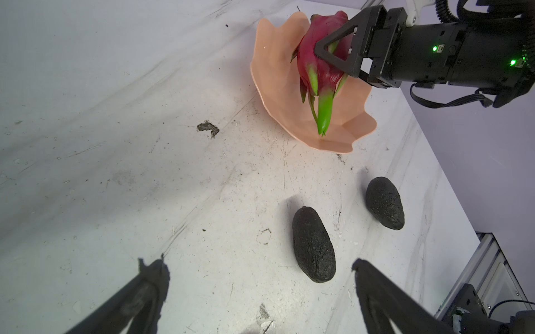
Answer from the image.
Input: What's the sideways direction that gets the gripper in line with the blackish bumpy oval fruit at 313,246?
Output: Right.
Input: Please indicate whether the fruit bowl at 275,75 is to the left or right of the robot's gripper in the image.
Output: Right.
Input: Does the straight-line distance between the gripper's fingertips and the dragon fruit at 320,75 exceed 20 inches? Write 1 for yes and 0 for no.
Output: 0
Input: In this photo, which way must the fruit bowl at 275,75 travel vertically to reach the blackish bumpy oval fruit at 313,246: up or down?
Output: Down.
